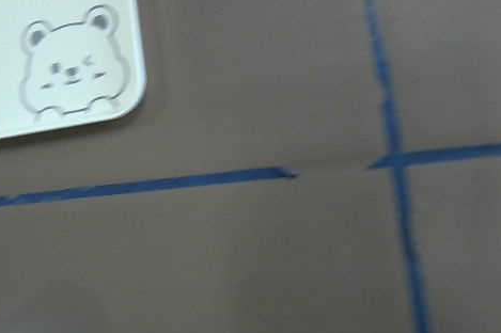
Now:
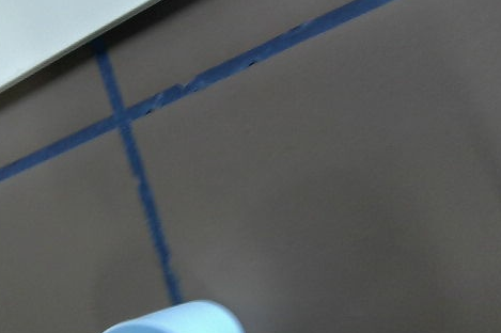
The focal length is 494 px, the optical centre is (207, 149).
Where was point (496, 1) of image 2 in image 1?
[190, 212]
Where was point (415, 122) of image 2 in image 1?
[130, 270]
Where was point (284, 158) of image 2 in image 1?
[56, 267]
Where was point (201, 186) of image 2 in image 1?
[5, 268]
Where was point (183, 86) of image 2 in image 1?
[9, 199]
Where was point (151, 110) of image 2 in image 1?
out of view
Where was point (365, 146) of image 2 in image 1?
[101, 276]
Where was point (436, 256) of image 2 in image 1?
out of view
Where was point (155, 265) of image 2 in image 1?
out of view
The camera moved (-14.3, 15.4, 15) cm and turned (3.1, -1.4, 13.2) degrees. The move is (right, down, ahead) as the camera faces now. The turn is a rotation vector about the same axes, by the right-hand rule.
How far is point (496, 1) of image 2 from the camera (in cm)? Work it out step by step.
In image 1: (190, 212)
Lens distortion: small
With the camera's turn undone = (190, 212) rotated by (-3.1, 1.4, -13.2) degrees = (220, 240)
Disparity in x = 220 − 496 = -276 px
Pixels from centre = 220 − 207 = 13 px
Depth = (focal length × move right − pixels from centre × move ahead) ÷ disparity = (494 × (-14.3) − 13 × 15) ÷ (-276) = (-7064.2 − 195) ÷ (-276) = -7259.2 ÷ (-276) = 26.3 cm
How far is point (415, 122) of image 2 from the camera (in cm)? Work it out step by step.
In image 1: (130, 270)
Lens distortion: small
With the camera's turn undone = (130, 270) rotated by (-3.1, 1.4, -13.2) degrees = (174, 311)
Disparity in x = 174 − 415 = -241 px
Pixels from centre = 174 − 207 = -33 px
Depth = (focal length × move right − pixels from centre × move ahead) ÷ disparity = (494 × (-14.3) − (-33) × 15) ÷ (-241) = (-7064.2 − (-495)) ÷ (-241) = -6569.2 ÷ (-241) = 27.3 cm
